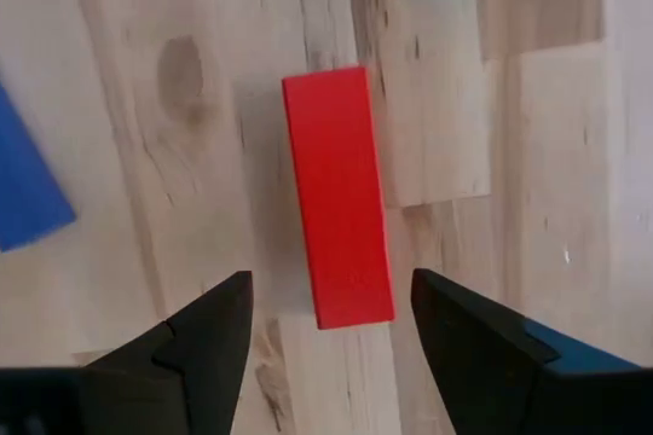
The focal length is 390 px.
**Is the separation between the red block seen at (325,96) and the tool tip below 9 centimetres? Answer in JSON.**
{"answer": true}

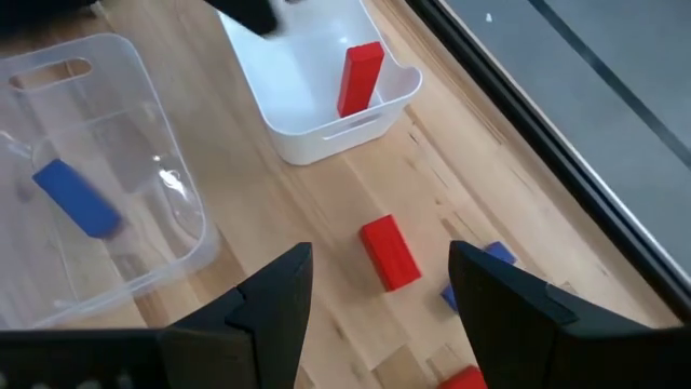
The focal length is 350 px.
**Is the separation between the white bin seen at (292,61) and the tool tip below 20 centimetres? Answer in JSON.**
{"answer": false}

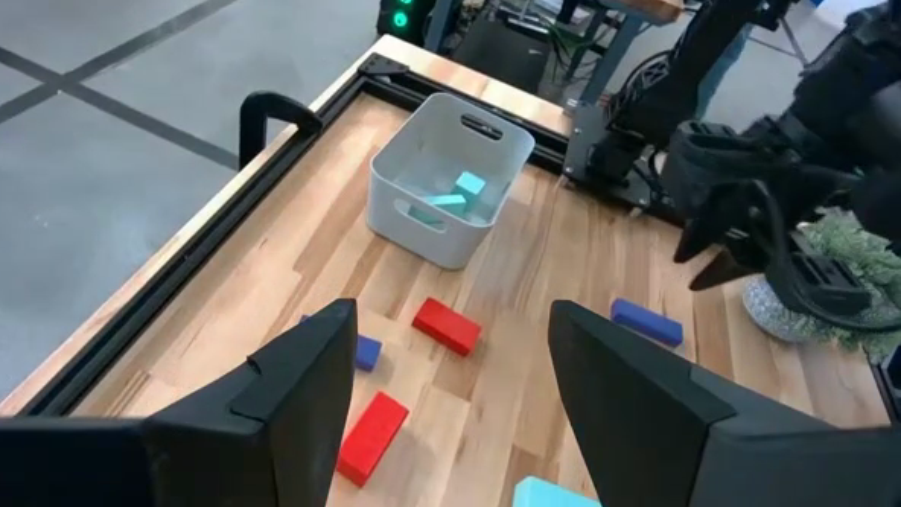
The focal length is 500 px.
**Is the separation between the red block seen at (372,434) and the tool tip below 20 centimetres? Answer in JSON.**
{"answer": false}

